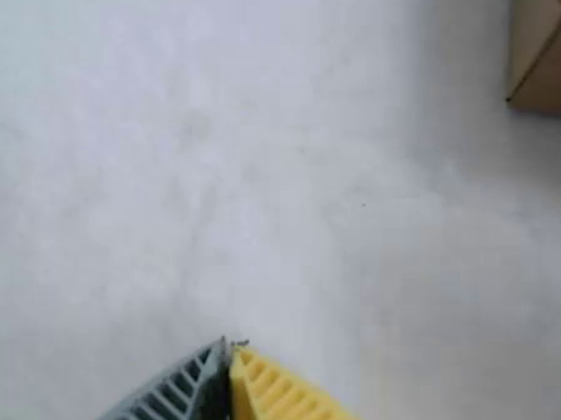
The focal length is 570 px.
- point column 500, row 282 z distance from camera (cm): 15.4
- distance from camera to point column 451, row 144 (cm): 17.0
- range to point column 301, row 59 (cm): 18.2
